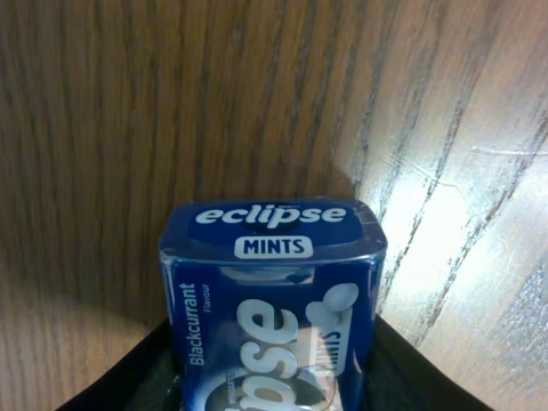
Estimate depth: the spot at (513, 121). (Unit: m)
0.072 metres
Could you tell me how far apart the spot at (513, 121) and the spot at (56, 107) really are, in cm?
9.0 centimetres
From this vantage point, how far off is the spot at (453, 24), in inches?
2.5 inches
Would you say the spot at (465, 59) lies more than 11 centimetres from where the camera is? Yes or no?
no
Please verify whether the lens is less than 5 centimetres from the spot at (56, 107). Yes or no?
no
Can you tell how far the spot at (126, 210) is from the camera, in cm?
8.2 centimetres
